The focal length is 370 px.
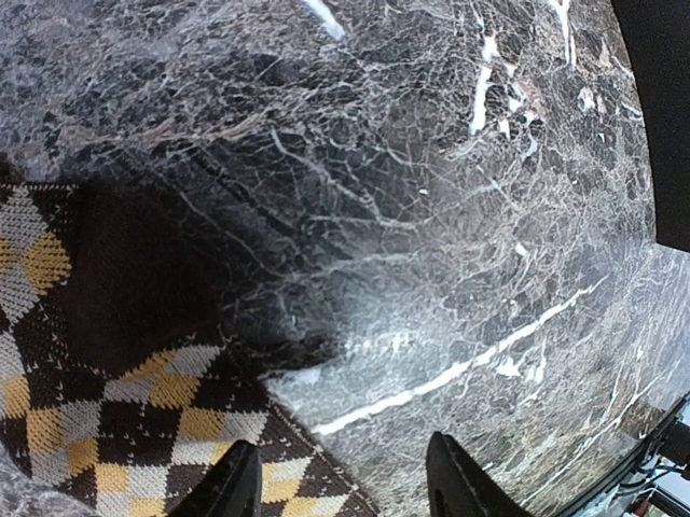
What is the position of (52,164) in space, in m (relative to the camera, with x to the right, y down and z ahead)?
(-0.071, -0.024, 0.072)

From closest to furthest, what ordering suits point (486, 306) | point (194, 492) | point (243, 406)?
point (194, 492) < point (243, 406) < point (486, 306)

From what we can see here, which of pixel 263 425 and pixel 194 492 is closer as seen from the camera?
pixel 194 492

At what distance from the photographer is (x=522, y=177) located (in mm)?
127

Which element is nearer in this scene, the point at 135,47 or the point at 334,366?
the point at 135,47

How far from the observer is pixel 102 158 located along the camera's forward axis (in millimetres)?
77

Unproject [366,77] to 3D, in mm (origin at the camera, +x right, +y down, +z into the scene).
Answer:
(9, -52, 96)

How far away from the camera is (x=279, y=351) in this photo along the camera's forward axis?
0.11m

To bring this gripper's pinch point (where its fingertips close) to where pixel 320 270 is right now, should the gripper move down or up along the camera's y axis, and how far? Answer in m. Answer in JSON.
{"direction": "up", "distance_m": 0.051}

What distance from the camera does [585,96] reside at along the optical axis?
0.438 feet

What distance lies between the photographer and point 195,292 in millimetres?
72

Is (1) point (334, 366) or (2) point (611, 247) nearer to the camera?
(1) point (334, 366)

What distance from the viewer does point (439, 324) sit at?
0.419 ft

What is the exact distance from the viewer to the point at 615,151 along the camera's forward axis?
0.493 feet

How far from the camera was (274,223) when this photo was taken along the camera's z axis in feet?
0.32

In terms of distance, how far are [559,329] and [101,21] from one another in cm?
21.7

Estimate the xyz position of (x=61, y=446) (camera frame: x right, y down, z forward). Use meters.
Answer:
(-0.077, 0.052, 0.075)

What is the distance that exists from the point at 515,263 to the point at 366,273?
6.7 cm

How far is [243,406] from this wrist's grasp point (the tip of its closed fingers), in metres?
0.03

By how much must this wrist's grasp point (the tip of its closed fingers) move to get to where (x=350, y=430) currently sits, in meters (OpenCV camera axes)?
(0.003, 0.008, 0.033)

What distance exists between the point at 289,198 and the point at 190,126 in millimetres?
32

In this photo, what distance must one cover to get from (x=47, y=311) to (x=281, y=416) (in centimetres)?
7.4

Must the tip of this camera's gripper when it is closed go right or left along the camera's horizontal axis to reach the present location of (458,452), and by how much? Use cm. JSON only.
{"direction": "right", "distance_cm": 2.7}

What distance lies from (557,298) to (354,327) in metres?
0.11

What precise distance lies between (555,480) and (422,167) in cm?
28.0

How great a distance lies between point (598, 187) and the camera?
150mm

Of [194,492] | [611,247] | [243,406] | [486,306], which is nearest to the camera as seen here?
[194,492]
